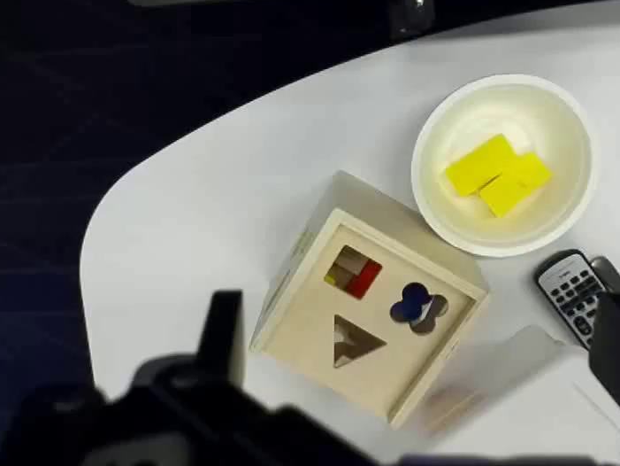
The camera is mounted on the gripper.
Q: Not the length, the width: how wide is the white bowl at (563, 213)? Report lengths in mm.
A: About 148 millimetres across.
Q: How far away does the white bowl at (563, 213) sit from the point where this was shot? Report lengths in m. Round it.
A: Roughly 0.53 metres.
